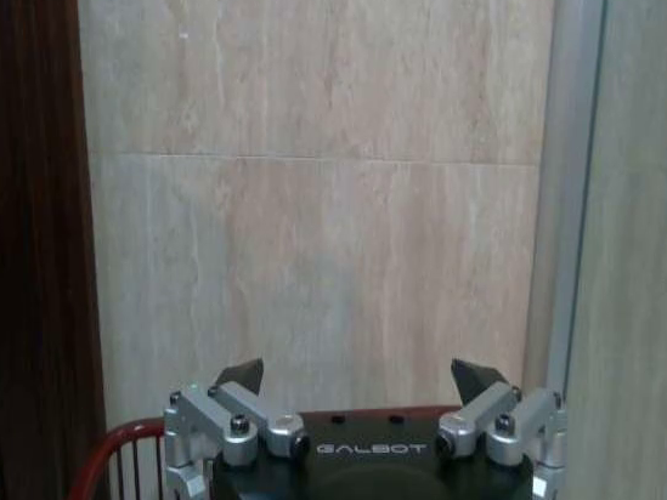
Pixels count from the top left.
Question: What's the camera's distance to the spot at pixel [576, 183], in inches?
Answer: Approx. 17.9 inches.

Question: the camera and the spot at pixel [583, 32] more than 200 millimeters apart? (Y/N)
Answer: Y.

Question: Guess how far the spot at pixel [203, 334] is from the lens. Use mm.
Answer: Approx. 476 millimeters.

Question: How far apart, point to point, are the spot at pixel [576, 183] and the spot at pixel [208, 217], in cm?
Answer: Approx. 43.1 centimeters.

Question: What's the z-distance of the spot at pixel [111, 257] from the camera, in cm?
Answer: Approx. 45.3 centimeters.

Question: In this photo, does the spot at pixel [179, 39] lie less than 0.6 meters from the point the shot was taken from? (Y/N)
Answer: Y.

